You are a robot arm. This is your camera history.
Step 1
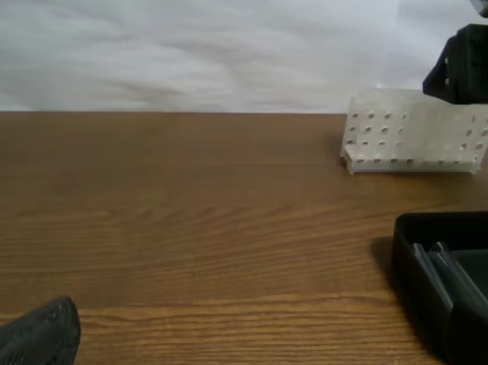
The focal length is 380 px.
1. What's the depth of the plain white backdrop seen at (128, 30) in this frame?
Approximately 54.8cm.
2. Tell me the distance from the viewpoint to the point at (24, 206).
Approximately 39.5cm.
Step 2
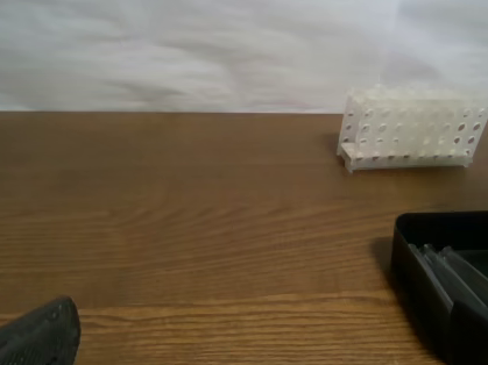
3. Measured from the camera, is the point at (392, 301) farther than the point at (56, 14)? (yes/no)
No.
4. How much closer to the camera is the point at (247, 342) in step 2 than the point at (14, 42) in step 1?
27.7cm.
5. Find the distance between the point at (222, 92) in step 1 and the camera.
Approximately 60.7cm.
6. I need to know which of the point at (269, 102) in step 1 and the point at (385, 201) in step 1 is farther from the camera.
The point at (269, 102) in step 1.
